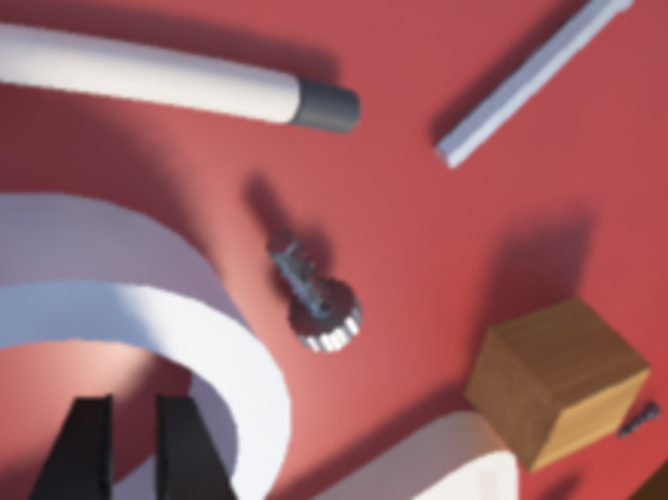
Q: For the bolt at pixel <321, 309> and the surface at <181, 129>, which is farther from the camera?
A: The bolt at pixel <321, 309>.
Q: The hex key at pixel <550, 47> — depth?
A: About 13.6 centimeters.
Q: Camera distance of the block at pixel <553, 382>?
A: About 17.2 centimeters.
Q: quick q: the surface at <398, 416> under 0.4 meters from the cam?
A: Yes.
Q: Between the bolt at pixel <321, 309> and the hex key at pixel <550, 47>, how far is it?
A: About 7.0 centimeters.
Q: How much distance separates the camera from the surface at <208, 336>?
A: About 10.2 centimeters.
